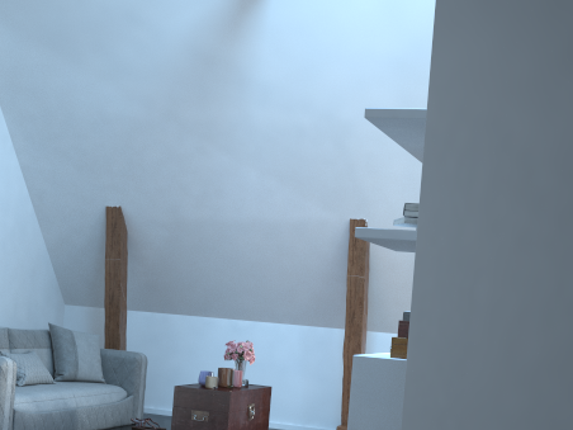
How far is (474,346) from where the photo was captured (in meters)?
2.60

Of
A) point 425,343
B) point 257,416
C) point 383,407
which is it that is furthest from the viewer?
point 257,416

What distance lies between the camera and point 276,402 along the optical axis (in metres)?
10.1

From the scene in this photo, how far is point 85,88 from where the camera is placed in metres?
9.24

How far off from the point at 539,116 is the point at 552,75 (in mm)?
90

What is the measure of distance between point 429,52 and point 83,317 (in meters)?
4.48

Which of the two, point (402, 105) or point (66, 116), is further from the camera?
point (66, 116)

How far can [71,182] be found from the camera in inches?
389

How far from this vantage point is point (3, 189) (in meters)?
9.70

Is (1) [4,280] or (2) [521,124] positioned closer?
(2) [521,124]

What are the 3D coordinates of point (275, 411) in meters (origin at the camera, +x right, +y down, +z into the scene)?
(-0.10, 1.78, 10.09)

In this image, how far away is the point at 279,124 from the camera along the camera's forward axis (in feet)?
29.3

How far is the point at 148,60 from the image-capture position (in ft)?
29.2

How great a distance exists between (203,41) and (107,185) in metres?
1.80

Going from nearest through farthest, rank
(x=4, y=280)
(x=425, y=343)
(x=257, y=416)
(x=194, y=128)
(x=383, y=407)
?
1. (x=425, y=343)
2. (x=383, y=407)
3. (x=257, y=416)
4. (x=194, y=128)
5. (x=4, y=280)

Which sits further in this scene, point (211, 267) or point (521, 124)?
point (211, 267)

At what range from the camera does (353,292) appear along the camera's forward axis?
9.28 metres

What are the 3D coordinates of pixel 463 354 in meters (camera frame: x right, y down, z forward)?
(0.41, 0.33, 2.63)

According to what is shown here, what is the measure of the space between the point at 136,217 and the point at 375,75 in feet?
8.82

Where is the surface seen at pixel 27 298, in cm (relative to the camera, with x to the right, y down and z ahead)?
(-237, 76, 1015)

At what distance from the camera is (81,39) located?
29.5ft

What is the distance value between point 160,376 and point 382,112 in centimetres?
673

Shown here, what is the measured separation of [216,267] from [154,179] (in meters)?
0.99
